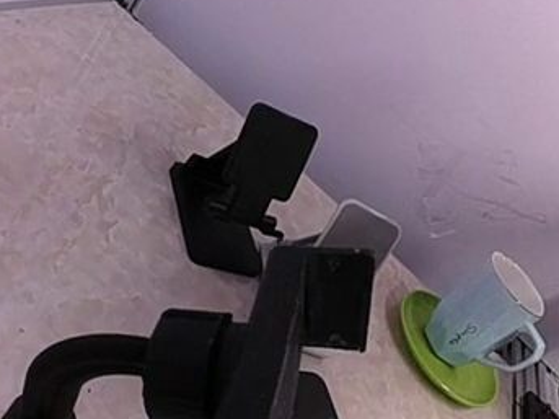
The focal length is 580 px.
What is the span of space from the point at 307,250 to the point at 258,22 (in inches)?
25.68

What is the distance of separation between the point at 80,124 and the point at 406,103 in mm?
406

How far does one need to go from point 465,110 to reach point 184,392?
651 millimetres

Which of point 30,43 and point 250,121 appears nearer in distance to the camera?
point 250,121

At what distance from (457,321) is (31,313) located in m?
0.41

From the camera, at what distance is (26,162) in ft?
1.34

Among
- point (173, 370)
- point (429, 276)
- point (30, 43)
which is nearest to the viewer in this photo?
point (173, 370)

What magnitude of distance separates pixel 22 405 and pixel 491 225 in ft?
2.25

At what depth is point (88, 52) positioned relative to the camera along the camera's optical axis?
1.872ft

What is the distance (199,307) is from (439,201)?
0.42m

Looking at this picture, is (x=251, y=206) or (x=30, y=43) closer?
(x=251, y=206)

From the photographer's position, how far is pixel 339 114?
0.74 m

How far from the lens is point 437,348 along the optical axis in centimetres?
57.4

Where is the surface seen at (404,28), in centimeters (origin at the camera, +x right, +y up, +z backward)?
(15.5, 22.1, -67.3)

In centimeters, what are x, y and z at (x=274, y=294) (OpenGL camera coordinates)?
(-0.1, -1.7, -11.5)

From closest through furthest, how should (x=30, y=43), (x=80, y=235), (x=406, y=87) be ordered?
(x=80, y=235) → (x=30, y=43) → (x=406, y=87)

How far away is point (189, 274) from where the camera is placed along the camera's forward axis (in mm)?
443

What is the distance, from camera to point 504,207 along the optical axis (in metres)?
0.71

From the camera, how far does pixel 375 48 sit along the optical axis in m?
0.69

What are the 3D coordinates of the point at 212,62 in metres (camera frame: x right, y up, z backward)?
(-0.092, 0.200, -0.768)

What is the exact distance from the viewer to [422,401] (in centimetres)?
51.6

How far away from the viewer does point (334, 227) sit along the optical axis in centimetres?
44.1

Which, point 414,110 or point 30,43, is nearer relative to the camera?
point 30,43
